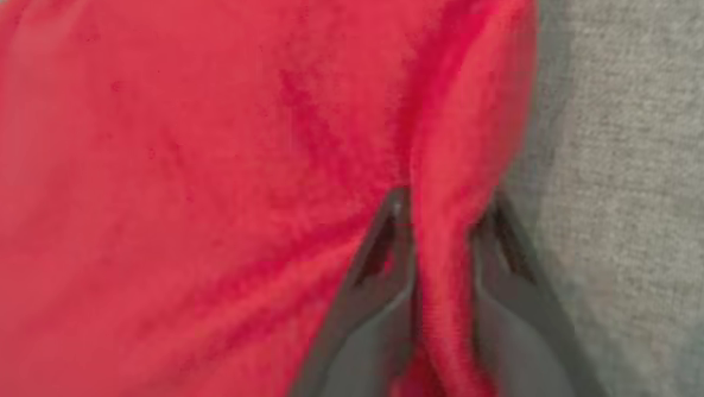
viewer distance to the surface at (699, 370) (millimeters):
85
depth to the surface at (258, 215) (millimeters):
108
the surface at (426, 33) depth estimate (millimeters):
94
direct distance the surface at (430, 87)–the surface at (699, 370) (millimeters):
61
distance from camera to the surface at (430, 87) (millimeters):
97
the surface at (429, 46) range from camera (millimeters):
94
